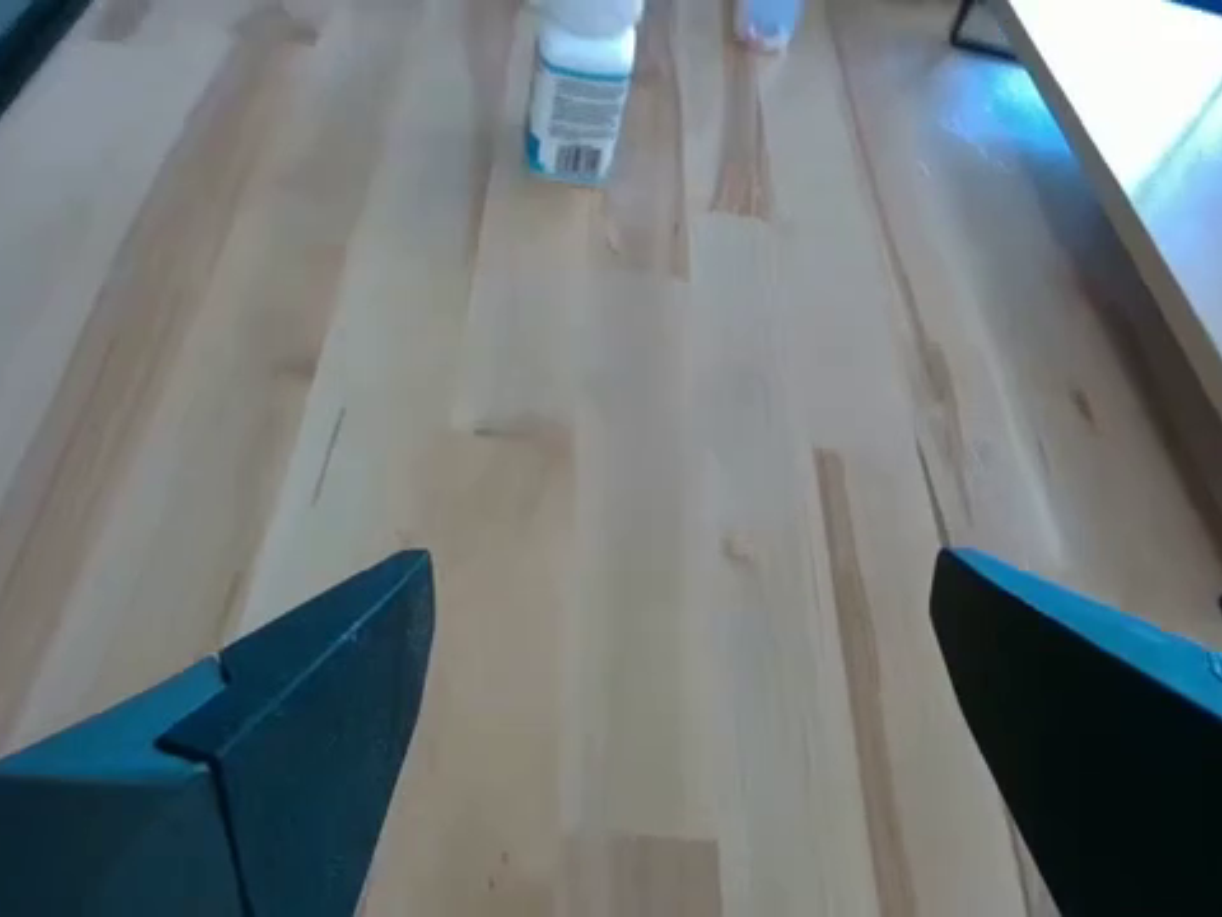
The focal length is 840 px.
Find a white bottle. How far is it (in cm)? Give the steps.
Location: (607, 42)
Edge pixels: (532, 81), (625, 94)
Apparent span = sqrt((625 - 532)^2 + (94 - 81)^2) = 94 px
True span: about 3.7 cm
Distance = focal length * true span / apparent span = 840 * 3.7 / 94 = 33.1 cm
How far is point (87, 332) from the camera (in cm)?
26.8
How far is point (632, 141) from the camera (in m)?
0.393
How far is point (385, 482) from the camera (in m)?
0.258
